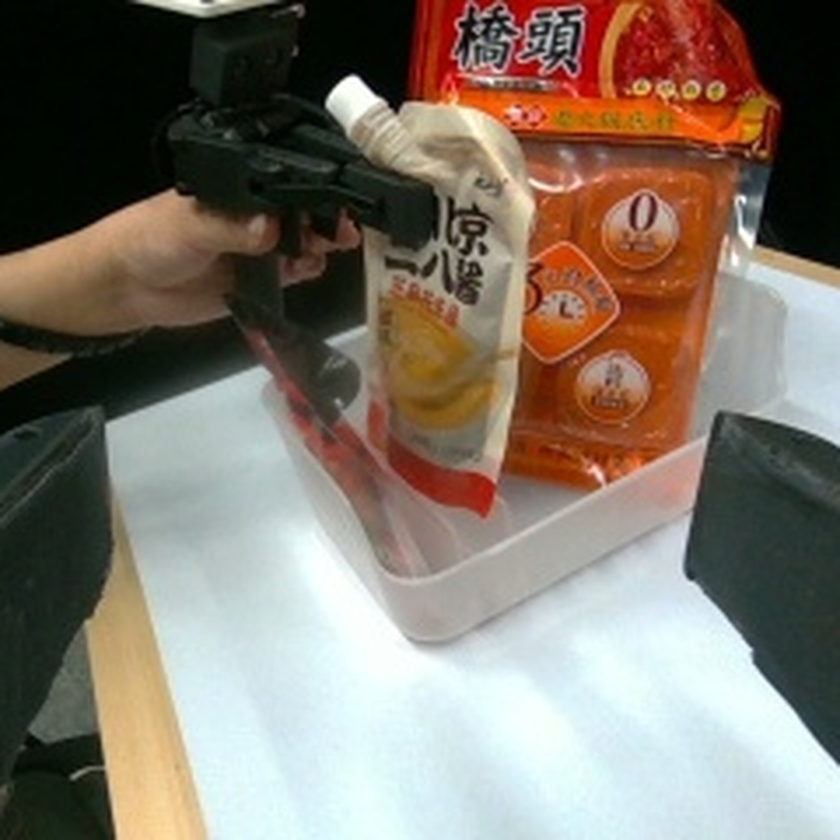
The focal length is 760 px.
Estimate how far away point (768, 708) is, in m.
0.287
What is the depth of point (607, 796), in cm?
27.4
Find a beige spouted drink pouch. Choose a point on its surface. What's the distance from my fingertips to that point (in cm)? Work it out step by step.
Where the fingertips would meet: at (384, 463), depth ~ 11.2 cm
Beige spouted drink pouch: at (446, 288), depth ~ 30.4 cm
Forward = object depth - fingertip depth = 30.4 - 11.2 = 19.2 cm
Right of the fingertips ~ 4.0 cm
Down from the fingertips ~ -5.8 cm
Total distance = sqrt(forward**2 + right**2 + down**2) = sqrt(19.2**2 + 4.0**2 + (-5.8)**2) = 20.5 cm
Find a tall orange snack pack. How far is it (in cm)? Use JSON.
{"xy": [617, 82], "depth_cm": 38.2}
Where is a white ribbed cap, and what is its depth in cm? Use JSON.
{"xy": [355, 99], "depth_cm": 29.1}
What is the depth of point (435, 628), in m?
0.337
